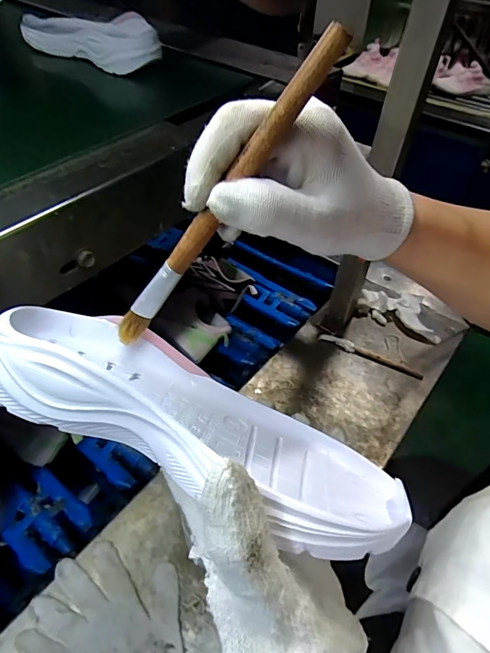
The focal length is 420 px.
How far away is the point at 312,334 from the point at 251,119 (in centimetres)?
60.9

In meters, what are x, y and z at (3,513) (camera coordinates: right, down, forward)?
(-0.323, 0.251, 0.557)

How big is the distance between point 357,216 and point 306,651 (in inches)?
7.75

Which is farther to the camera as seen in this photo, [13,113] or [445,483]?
[445,483]

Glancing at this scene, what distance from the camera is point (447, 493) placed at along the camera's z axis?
1.384 m

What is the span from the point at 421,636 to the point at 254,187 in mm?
256

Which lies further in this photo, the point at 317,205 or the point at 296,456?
the point at 296,456

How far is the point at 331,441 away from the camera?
0.259 metres

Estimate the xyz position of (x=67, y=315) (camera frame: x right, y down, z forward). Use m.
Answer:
(-0.113, -0.007, 0.266)

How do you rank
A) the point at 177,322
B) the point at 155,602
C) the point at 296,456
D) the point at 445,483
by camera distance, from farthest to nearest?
the point at 445,483
the point at 177,322
the point at 155,602
the point at 296,456

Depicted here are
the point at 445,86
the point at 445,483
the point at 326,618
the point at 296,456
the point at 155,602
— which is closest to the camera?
the point at 326,618

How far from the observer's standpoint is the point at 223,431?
0.799 feet

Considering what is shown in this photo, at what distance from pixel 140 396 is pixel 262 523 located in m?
0.082

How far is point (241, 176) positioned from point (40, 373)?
0.133 meters

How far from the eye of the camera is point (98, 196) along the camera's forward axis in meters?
0.351

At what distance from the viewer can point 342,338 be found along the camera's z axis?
2.456ft

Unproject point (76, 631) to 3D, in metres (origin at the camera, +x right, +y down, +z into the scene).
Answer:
(-0.181, 0.326, 0.445)

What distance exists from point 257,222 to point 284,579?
0.508 ft

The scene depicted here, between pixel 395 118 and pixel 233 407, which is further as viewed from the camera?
pixel 395 118

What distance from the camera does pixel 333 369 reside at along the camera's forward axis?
71.3cm

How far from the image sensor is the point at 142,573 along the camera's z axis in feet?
1.609

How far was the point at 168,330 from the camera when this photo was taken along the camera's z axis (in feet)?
2.415

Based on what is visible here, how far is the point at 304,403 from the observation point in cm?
66.4
